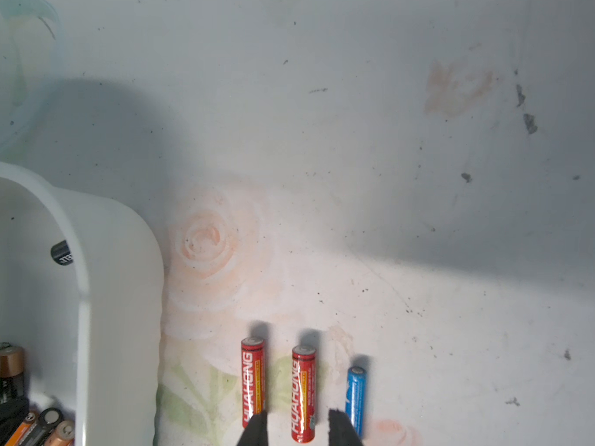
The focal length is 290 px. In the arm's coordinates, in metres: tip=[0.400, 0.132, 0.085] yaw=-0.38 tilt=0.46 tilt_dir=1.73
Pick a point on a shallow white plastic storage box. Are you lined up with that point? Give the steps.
Shallow white plastic storage box: at (100, 332)
Where the gripper would land: (320, 339)
Gap right in the picture: about -0.087 m
Gap up in the picture: about 0.016 m
Picture right, in the arm's axes = (cos(yaw), sin(yaw)) = (cos(-0.38), sin(-0.38)) = (0.929, -0.371)
Picture up, in the arm's axes = (-sin(yaw), cos(yaw)) = (0.371, 0.929)
Move = gap right * picture right + gap up * picture up = -0.087 * (0.929, -0.371) + 0.016 * (0.371, 0.929) = (-0.075, 0.047) m
Goal = tip + move = (0.400, 0.132) + (-0.075, 0.047) = (0.325, 0.179) m
Length of the move = sqrt((-0.075)^2 + 0.047^2) = 0.089 m
Lined up (within 0.02 m)? 0.089 >= 0.02, so no
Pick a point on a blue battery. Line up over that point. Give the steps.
Blue battery: at (354, 399)
Where the gripper would land: (320, 339)
Gap right in the picture: about 0.020 m
Gap up in the picture: about -0.026 m
Picture right, in the arm's axes = (cos(yaw), sin(yaw)) = (cos(-0.38), sin(-0.38)) = (0.929, -0.371)
Picture up, in the arm's axes = (-sin(yaw), cos(yaw)) = (0.371, 0.929)
Move = gap right * picture right + gap up * picture up = 0.020 * (0.929, -0.371) + (-0.026) * (0.371, 0.929) = (0.009, -0.032) m
Goal = tip + move = (0.400, 0.132) + (0.009, -0.032) = (0.409, 0.100) m
Length of the move = sqrt(0.009^2 + (-0.032)^2) = 0.033 m
Already lined up (within 0.02 m)? 0.033 >= 0.02, so no
